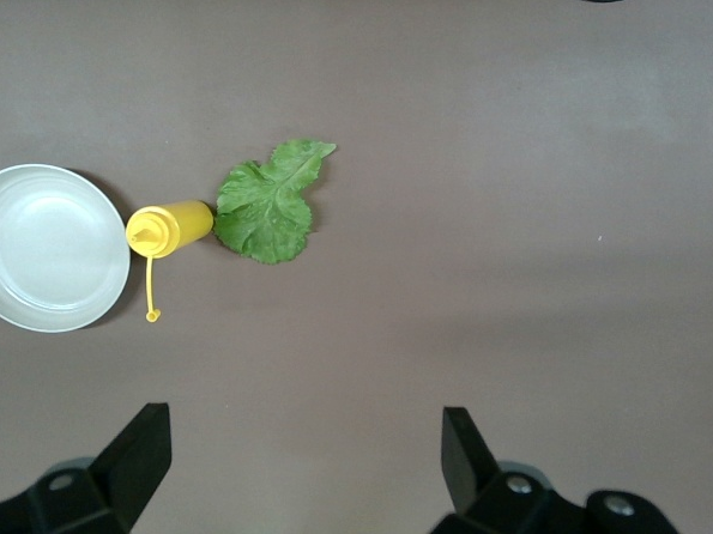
Stitching this image onto the left end of a panorama, would the yellow squeeze bottle located at x=161, y=229 sit nearer the stitch line than the far edge? Return JSON.
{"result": "no"}
Say someone nudges the yellow squeeze bottle located at x=161, y=229 straight away from the middle of the picture. Would it slide left or right? Return JSON.
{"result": "left"}
